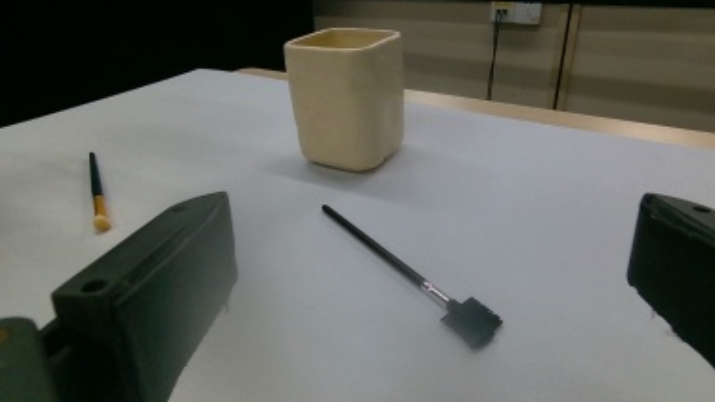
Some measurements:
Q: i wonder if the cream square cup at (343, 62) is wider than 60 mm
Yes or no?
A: Yes
